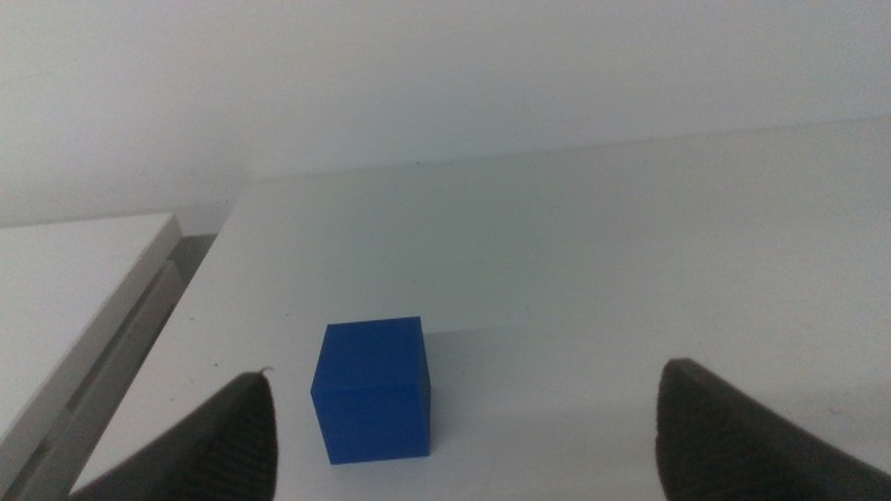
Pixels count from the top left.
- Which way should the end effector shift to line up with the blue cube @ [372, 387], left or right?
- I'd say left.
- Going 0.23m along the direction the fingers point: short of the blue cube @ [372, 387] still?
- No.
